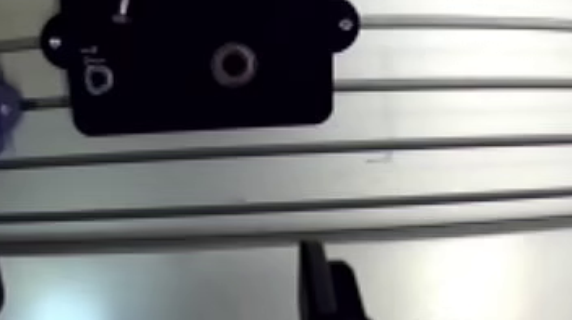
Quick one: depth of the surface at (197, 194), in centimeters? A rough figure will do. 51
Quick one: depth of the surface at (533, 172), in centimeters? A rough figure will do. 52
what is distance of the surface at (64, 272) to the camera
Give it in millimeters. 513
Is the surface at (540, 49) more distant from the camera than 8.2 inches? yep
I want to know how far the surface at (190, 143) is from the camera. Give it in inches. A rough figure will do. 19
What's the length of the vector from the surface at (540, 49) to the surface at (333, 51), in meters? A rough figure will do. 0.18
